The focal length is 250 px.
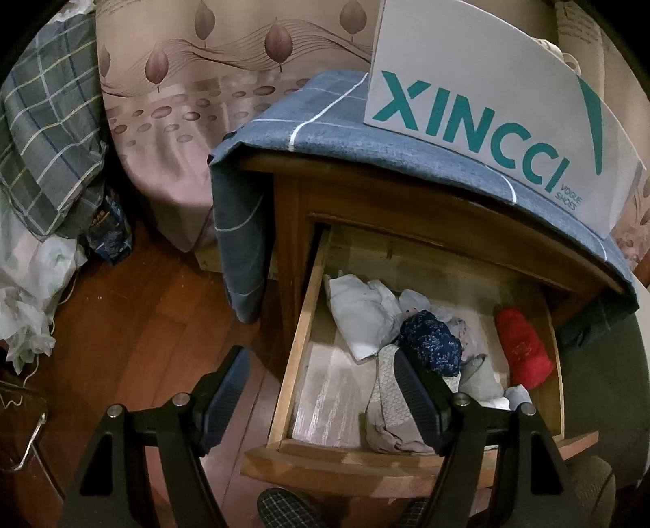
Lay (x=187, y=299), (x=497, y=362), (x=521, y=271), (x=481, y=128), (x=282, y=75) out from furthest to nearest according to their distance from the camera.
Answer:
1. (x=187, y=299)
2. (x=282, y=75)
3. (x=497, y=362)
4. (x=521, y=271)
5. (x=481, y=128)

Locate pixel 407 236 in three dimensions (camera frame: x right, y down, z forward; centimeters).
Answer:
(7.6, -3.8, 21.4)

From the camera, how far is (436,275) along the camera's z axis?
373 mm

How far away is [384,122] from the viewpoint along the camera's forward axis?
15.0 centimetres

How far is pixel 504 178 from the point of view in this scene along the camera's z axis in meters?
0.12

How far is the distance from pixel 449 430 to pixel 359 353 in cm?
22.3

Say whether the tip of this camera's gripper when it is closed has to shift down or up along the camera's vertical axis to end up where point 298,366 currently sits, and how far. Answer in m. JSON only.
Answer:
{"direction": "down", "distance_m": 0.045}

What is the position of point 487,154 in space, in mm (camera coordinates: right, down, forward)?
(126, -95, 143)

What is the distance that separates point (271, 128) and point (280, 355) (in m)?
0.52

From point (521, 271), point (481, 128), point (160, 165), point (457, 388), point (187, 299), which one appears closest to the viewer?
point (481, 128)

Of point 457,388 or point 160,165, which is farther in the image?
point 160,165

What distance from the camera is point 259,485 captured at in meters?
0.39

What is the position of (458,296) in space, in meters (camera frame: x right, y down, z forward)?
(0.217, 0.027, 0.355)

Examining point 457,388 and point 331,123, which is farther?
point 457,388

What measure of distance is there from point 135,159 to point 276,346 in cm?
58.8

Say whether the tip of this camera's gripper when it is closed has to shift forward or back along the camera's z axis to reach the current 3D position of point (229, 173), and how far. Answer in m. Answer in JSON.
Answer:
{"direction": "forward", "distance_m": 0.025}

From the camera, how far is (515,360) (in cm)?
26.9

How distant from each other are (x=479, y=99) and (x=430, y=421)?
0.630 feet

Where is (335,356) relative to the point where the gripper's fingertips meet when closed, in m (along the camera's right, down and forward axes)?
(0.016, 0.058, 0.161)

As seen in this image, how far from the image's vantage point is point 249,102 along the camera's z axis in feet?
1.32

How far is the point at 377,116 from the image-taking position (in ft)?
0.48

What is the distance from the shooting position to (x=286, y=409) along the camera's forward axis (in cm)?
19.1

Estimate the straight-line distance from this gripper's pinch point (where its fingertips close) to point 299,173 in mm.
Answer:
109

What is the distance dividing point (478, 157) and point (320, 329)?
0.26 metres

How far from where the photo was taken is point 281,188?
0.20 meters

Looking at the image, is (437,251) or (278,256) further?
(437,251)

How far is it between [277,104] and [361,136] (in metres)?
0.10
